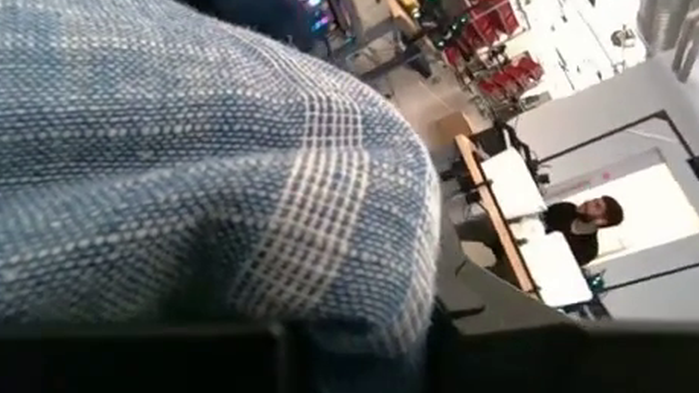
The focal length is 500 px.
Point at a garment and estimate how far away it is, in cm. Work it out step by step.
Position in the image: (561, 217)
Opposite edges: (550, 206), (596, 255)
Size in pixels = sqrt((596 - 550)^2 + (255 - 206)^2) = 67 px
Real size ≈ 36.8 cm
Depth = focal length * real size / size in pixels = 500 * 36.8 / 67 = 274.6 cm
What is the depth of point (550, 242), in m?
2.695
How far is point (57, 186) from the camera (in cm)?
6.1
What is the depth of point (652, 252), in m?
3.153
